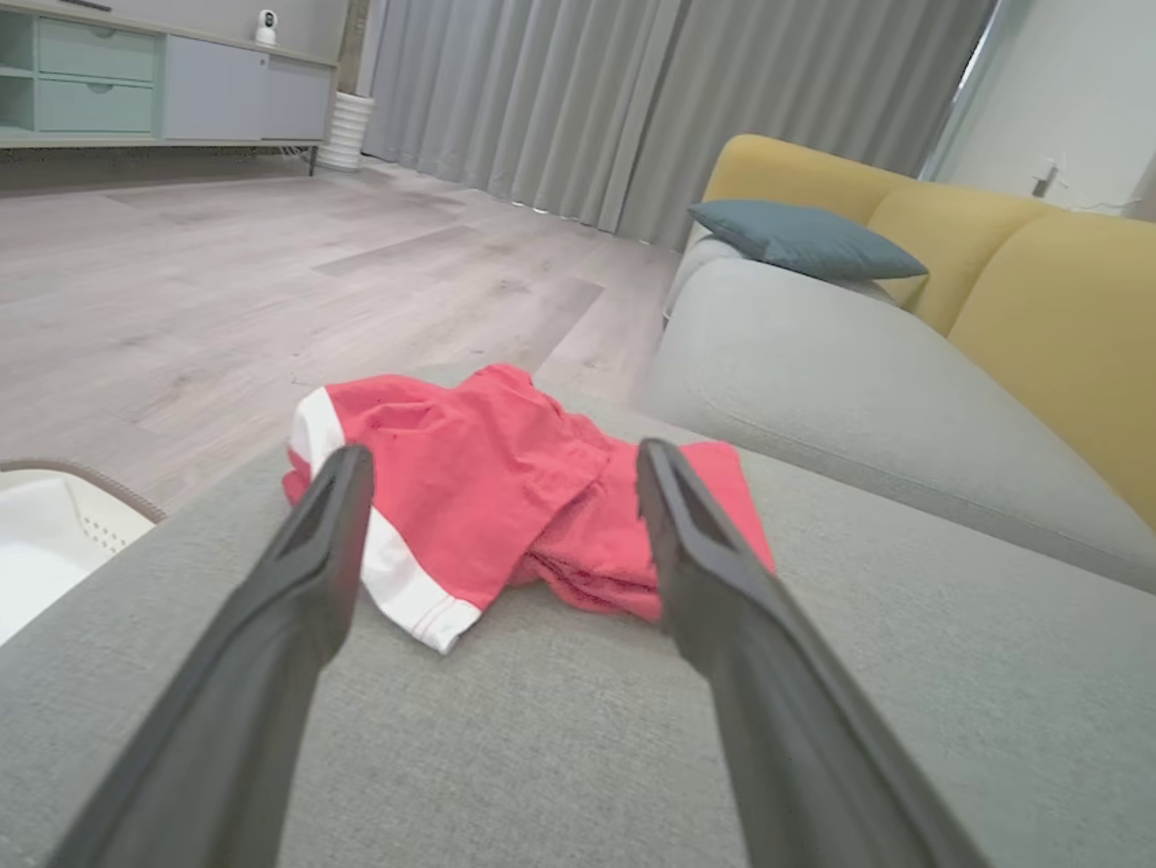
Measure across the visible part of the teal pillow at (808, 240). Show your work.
Real size ≈ 63.6 cm
Endpoints: (692, 206), (924, 274)
Apparent size = √((924 − 692)² + (274 − 206)²) = 242 px
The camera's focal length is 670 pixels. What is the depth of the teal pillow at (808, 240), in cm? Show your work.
Distance = focal length × real size ÷ apparent size = 670 × 63.6 ÷ 242 = 176.1 cm
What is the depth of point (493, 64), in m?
3.69
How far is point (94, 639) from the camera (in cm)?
26.3
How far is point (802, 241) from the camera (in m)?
1.68
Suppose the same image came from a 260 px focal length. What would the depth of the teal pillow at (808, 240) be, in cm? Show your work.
Distance = focal length × real size ÷ apparent size = 260 × 63.6 ÷ 242 = 68.3 cm
